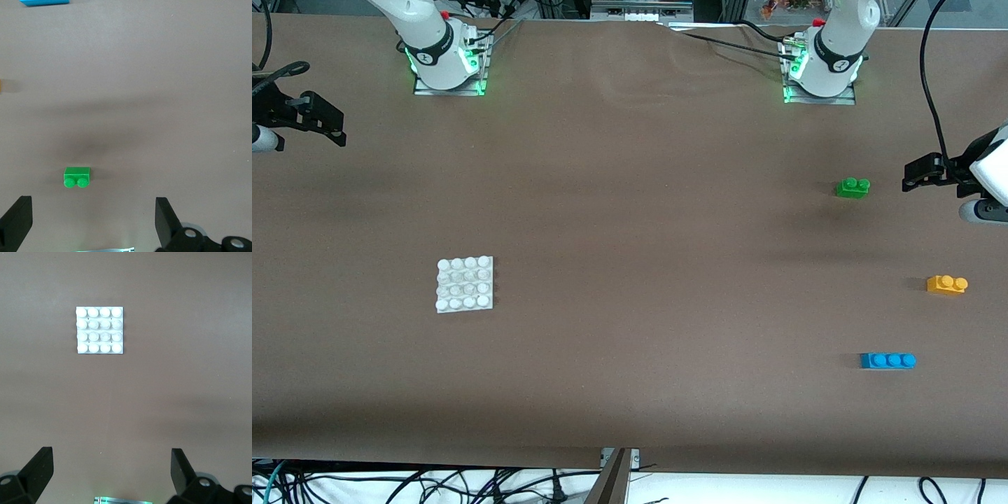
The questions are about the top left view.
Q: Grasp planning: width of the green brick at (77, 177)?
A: 1.8 inches
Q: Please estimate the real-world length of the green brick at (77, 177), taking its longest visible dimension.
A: 2.6 inches
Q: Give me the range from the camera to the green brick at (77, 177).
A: 21.5 inches
